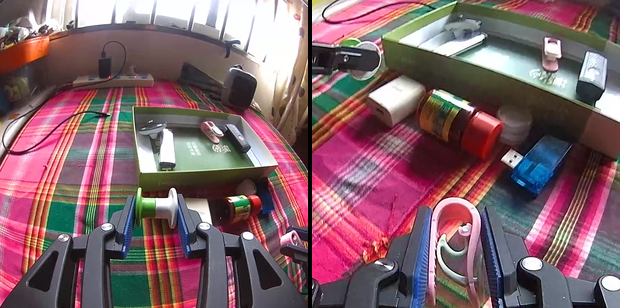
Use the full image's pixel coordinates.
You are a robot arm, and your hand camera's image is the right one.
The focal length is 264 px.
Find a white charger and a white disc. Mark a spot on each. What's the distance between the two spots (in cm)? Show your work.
White charger: at (396, 99), depth ≈ 20.1 cm
White disc: at (515, 120), depth ≈ 18.4 cm
Gap in the image plane ≈ 9.1 cm
Depth gap = 20.1 - 18.4 = 1.7 cm
Distance = √(gap in the image plane² + depth gap²) = √(9.1² + 1.7²) = 9.3 cm
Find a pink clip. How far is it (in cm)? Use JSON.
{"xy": [456, 225], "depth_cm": 12.2}
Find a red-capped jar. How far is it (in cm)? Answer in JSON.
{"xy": [460, 122], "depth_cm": 17.2}
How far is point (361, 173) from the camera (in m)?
0.178
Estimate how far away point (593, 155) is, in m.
0.184
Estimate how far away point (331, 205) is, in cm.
16.0
